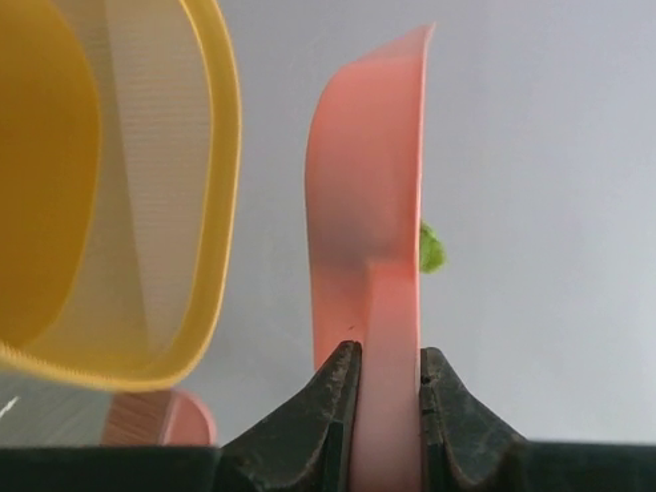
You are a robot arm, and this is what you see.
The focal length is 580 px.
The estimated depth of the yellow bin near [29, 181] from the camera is 16.7 inches.
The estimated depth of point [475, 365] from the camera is 33.1 inches.
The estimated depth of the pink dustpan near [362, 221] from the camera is 6.2 inches.
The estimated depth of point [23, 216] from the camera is 16.4 inches.
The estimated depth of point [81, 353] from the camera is 12.4 inches.
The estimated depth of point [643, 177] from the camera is 28.9 inches.
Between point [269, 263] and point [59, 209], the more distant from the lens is point [269, 263].
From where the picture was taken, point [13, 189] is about 16.7 inches away.
